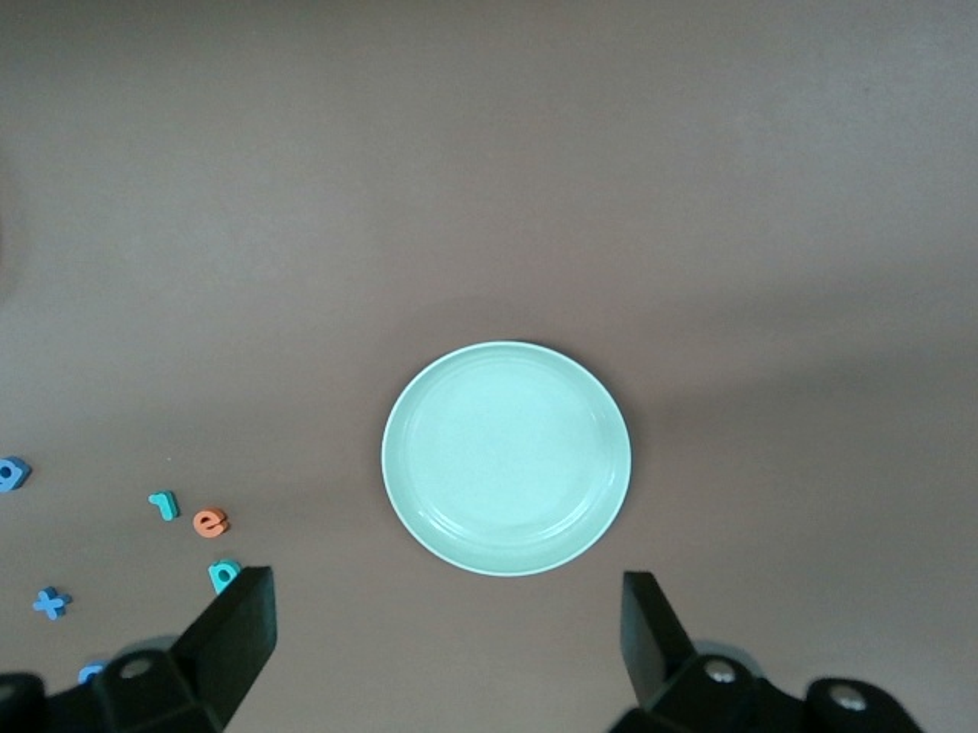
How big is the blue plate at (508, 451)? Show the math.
Actual size ~ 19.7 cm
Edges: (382, 458), (630, 458)
Size in the image = 630 - 382 = 248 px
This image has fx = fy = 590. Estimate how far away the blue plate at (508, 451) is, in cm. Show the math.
Distance = focal length * actual size / size in the image = 590 * 19.7 / 248 = 46.9 cm
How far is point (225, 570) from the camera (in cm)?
52.4
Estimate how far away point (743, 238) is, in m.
0.444
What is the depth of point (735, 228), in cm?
44.3
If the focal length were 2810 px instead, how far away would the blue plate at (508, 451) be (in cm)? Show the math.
Distance = focal length * actual size / size in the image = 2810 * 19.7 / 248 = 223.2 cm
